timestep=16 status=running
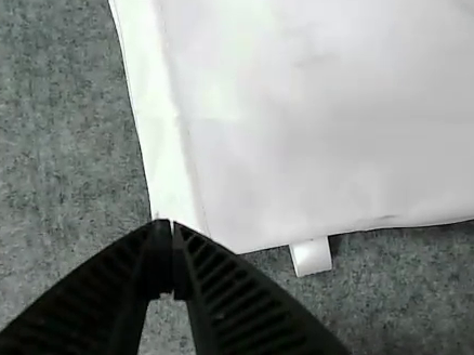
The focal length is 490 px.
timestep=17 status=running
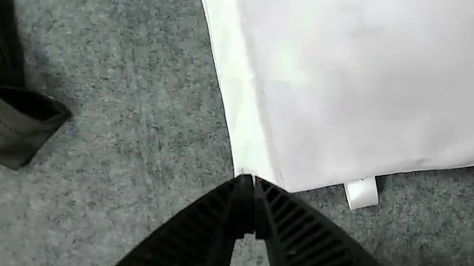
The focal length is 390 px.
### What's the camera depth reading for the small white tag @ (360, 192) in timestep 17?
0.189 m.

